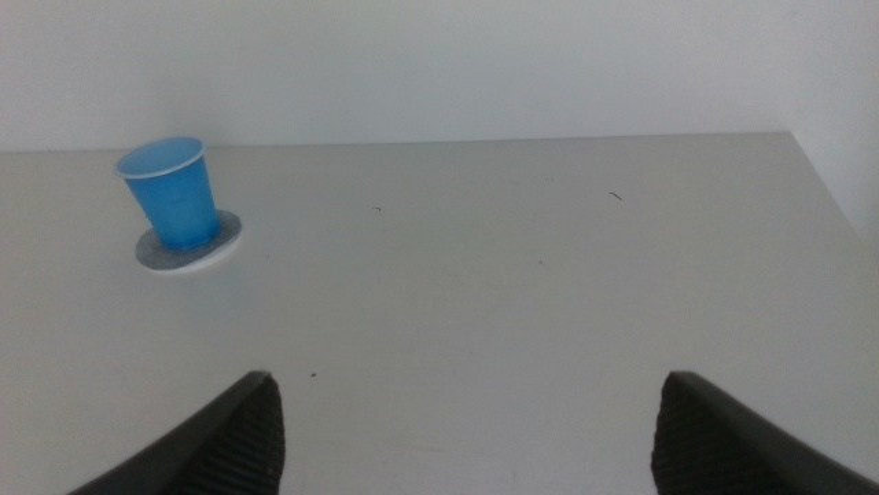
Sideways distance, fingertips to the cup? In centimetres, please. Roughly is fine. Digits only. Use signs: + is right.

-21

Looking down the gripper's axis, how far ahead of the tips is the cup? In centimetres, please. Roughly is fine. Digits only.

35

